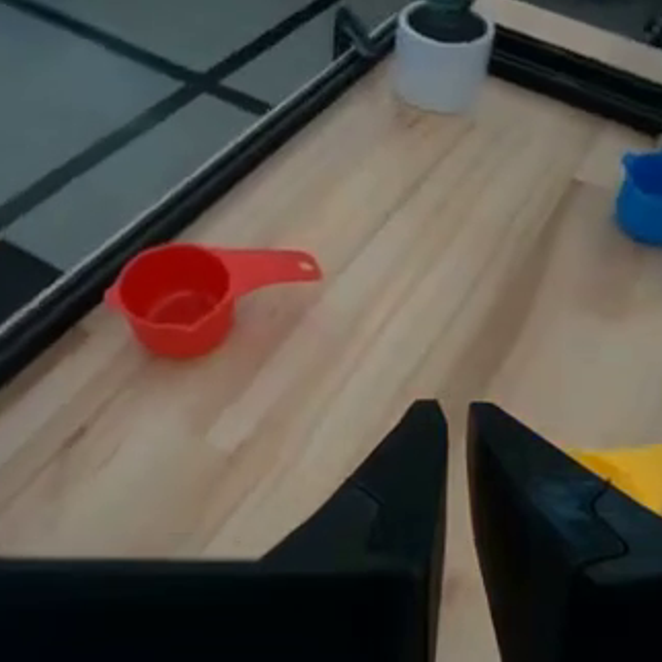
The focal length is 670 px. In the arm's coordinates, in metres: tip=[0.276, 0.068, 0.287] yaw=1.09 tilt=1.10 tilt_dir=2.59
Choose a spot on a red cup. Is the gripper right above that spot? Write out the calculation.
Red cup: at (184, 282)
Going straight down, the gripper lands: below the image
Offset right in the image ≈ -0.136 m
Offset up in the image ≈ 0.284 m
Image right, in the arm's axes = (cos(yaw), sin(yaw)) = (cos(1.09), sin(1.09)) = (0.462, 0.887)
Image up, in the arm's axes = (-sin(yaw), cos(yaw)) = (-0.887, 0.462)
Move = offset right × image right + offset up × image up = -0.136 × (0.462, 0.887) + 0.284 × (-0.887, 0.462) = (-0.315, 0.011) m
New position = tip + move = (0.276, 0.068) + (-0.315, 0.011) = (-0.039, 0.079) m
Length of the move = √((-0.315)² + 0.011²) = 0.315 m
Lined up (within 0.02 m)? 0.315 ≥ 0.02, so no
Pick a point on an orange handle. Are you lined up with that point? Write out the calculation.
Orange handle: at (262, 268)
Going straight down, the gripper lands: below the image
Offset right in the image ≈ -0.080 m
Offset up in the image ≈ 0.284 m
Image right, in the arm's axes = (cos(yaw), sin(yaw)) = (cos(1.09), sin(1.09)) = (0.462, 0.887)
Image up, in the arm's axes = (-sin(yaw), cos(yaw)) = (-0.887, 0.462)
Move = offset right × image right + offset up × image up = -0.080 × (0.462, 0.887) + 0.284 × (-0.887, 0.462) = (-0.289, 0.060) m
New position = tip + move = (0.276, 0.068) + (-0.289, 0.060) = (-0.013, 0.128) m
Length of the move = √((-0.289)² + 0.060²) = 0.295 m
Lined up (within 0.02 m)? 0.295 ≥ 0.02, so no
